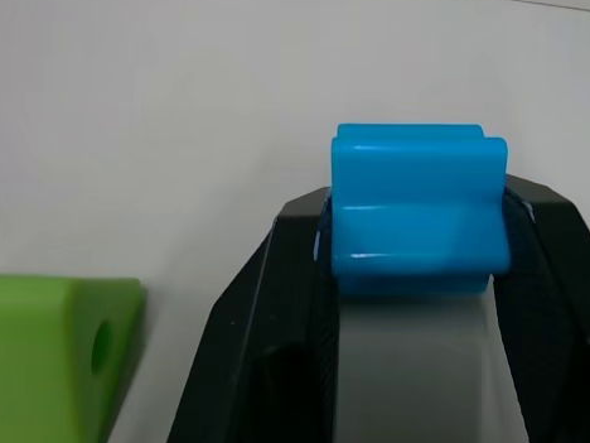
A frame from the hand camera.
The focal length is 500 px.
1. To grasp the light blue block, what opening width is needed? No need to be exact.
3 centimeters
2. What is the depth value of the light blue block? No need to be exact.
9 centimeters
